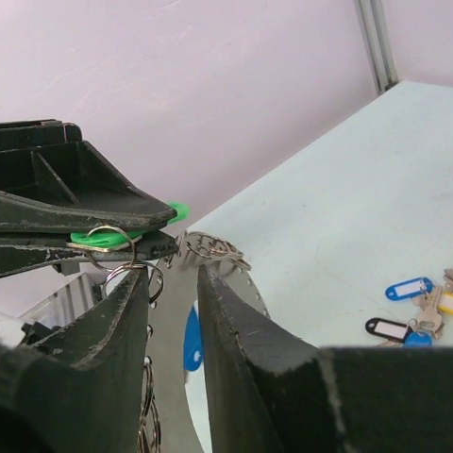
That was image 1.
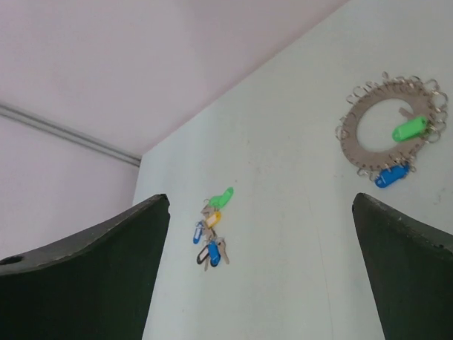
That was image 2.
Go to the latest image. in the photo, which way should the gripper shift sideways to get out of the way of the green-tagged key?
Left

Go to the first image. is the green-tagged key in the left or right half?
Left

